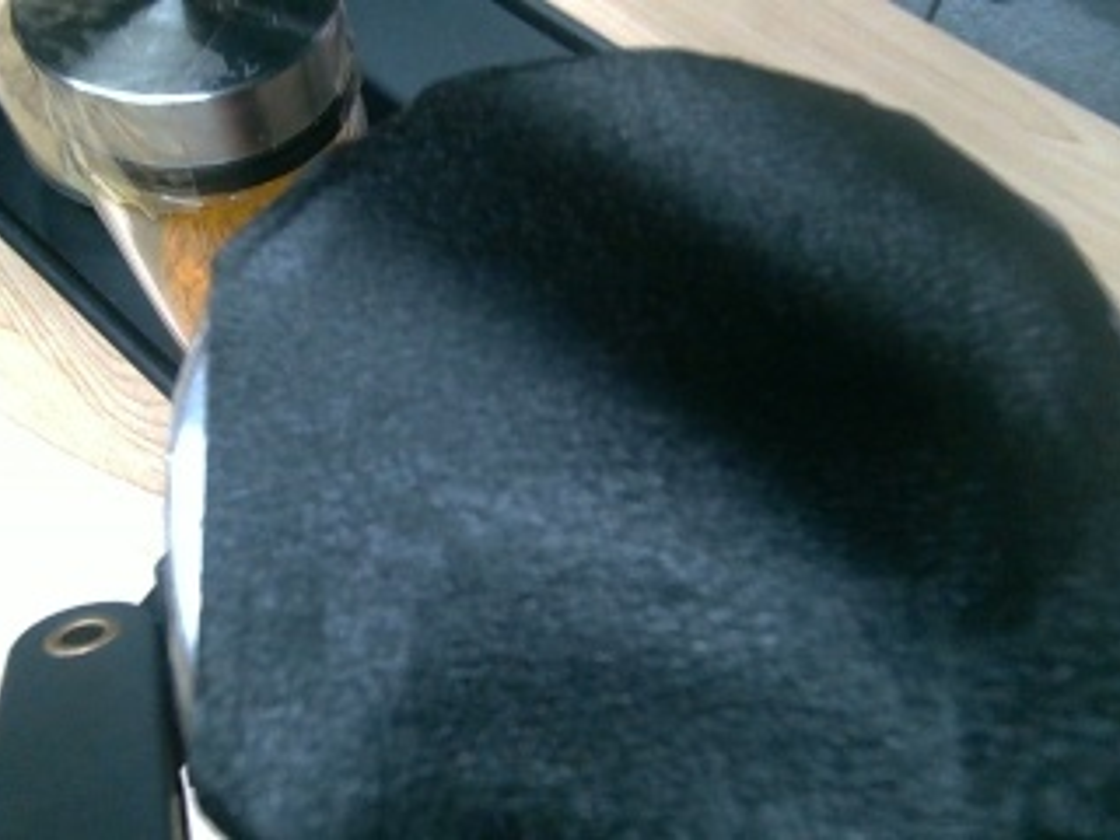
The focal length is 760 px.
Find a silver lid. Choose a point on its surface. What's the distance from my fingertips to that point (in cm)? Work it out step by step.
Where the fingertips would meet: pixel (552, 465), depth ≈ 11.2 cm
Silver lid: pixel (197, 82), depth ≈ 11.6 cm
Ahead = object depth - fingertip depth = 11.6 - 11.2 = 0.4 cm
Right of the fingertips ≈ -5.4 cm
Down from the fingertips ≈ -5.8 cm
Straight-line distance = √(ahead² + right² + down²) = √(0.4² + (-5.4)² + (-5.8)²) = 7.9 cm
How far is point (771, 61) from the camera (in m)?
0.30
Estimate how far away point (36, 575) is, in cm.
20.5
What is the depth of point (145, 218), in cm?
13.1
